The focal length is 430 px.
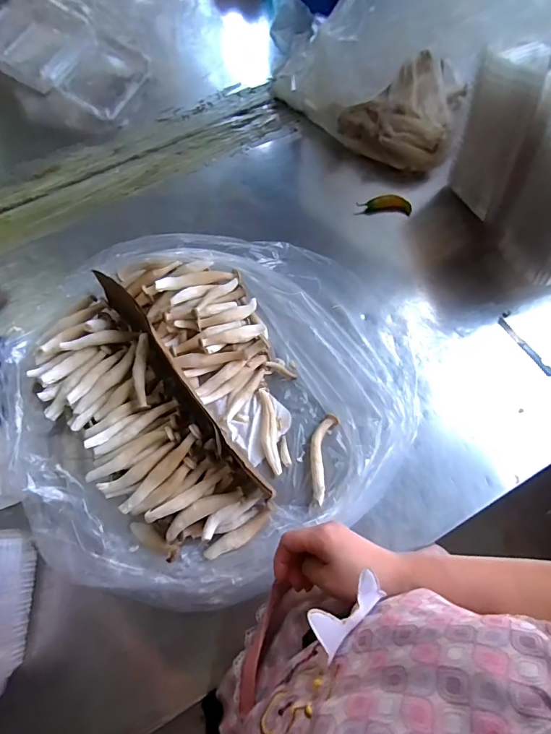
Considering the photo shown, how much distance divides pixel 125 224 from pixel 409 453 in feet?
1.96

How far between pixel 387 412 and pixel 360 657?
369 millimetres

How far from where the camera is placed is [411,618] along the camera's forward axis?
0.28 m

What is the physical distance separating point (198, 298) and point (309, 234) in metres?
0.47

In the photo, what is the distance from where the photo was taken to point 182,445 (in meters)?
0.52

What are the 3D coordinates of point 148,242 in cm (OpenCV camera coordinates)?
(-19.7, -19.4, 67.0)

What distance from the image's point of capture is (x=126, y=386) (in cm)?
56.8

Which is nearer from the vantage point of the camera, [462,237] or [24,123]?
[462,237]

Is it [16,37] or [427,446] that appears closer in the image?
[427,446]

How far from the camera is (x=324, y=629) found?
0.29m

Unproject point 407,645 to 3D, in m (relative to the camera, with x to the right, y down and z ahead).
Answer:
(0.079, 0.166, 0.258)

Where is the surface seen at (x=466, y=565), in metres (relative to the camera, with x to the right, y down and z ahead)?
(0.168, 0.175, 0.380)

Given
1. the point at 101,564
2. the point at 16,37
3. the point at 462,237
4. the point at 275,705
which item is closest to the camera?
the point at 275,705

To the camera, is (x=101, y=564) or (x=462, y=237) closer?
(x=101, y=564)

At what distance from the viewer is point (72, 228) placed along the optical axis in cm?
73.7

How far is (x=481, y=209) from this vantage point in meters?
0.70

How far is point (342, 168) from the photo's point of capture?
2.691ft

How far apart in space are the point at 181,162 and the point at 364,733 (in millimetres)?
804

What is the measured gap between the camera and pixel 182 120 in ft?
2.61

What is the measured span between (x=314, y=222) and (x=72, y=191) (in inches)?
19.35

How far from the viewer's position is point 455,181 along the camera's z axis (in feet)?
2.39

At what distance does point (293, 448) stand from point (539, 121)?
0.54 meters

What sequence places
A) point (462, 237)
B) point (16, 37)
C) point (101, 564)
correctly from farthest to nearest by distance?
point (16, 37) > point (462, 237) > point (101, 564)
